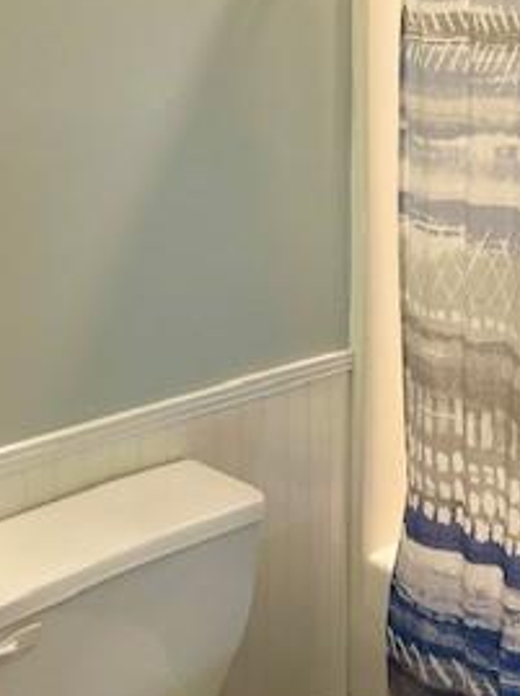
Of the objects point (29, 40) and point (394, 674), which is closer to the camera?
point (29, 40)

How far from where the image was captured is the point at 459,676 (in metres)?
2.21

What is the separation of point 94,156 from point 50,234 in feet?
0.43

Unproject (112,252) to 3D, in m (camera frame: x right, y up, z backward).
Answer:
(-0.22, 0.15, -1.90)

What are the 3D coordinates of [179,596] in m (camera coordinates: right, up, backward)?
(-0.12, -0.37, -1.88)

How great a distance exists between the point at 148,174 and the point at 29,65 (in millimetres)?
258

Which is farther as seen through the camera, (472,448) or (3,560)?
(472,448)

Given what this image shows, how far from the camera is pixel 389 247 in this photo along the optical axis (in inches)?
87.5

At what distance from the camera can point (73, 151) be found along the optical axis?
1815 mm

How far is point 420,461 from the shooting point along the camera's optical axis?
2170mm

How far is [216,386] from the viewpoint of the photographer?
6.83ft

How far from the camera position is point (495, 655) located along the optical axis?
214cm

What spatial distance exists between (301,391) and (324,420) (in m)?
0.09

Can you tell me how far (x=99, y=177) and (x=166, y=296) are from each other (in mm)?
233

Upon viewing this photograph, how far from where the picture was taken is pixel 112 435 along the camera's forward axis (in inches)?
77.4

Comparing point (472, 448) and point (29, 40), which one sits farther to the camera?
point (472, 448)

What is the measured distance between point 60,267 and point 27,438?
26 centimetres

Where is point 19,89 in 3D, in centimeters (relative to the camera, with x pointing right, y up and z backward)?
(-33, 36, -174)

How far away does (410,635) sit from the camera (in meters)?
2.28

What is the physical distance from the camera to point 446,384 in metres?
2.08

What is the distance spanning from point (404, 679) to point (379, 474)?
382 millimetres
